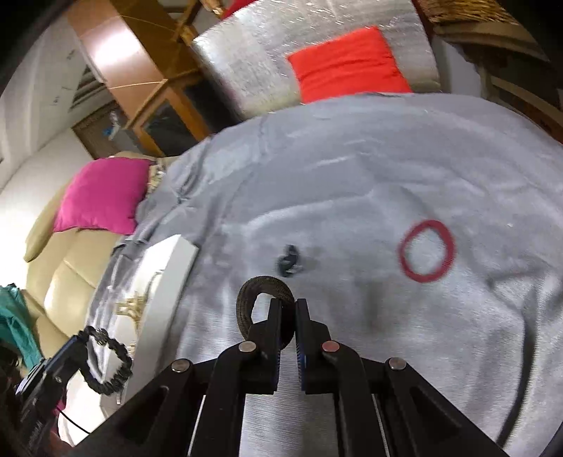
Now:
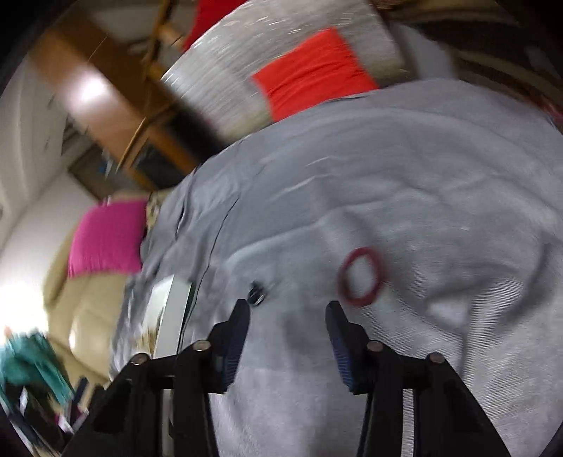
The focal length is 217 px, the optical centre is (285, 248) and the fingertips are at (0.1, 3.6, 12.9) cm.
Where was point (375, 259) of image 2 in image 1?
[445, 234]
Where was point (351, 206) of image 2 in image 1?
[400, 183]
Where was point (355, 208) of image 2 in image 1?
[406, 186]
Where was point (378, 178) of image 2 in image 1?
[426, 164]
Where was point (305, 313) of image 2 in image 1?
[356, 287]
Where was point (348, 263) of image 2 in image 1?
[412, 235]
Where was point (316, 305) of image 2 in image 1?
[369, 279]
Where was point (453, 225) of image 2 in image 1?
[501, 220]
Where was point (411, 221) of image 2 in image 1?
[465, 208]
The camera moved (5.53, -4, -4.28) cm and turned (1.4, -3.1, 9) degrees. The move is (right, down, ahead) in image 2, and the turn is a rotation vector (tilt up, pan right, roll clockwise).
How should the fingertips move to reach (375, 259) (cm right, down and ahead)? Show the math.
In image 1: (445, 234)
Lens distortion: too large to triangulate
Depth ≈ 19.9 cm
Right of the camera ≈ 8.8 cm
Down from the camera ≈ 1.2 cm
Offset = (right, down, depth) − fingertips = (8.8, 1.2, 19.9) − (0.1, 3.6, 12.9) = (8.7, -2.4, 7.0) cm
Between the fingers? no
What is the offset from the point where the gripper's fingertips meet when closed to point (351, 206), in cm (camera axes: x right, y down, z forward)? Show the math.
In image 1: (400, 183)
Lens distortion: too large to triangulate
Depth ≈ 25.9 cm
Right of the camera ≈ 8.3 cm
Down from the camera ≈ -5.3 cm
Offset = (right, down, depth) − fingertips = (8.3, -5.3, 25.9) − (0.1, 3.6, 12.9) = (8.2, -8.9, 13.0) cm
Between the fingers? no
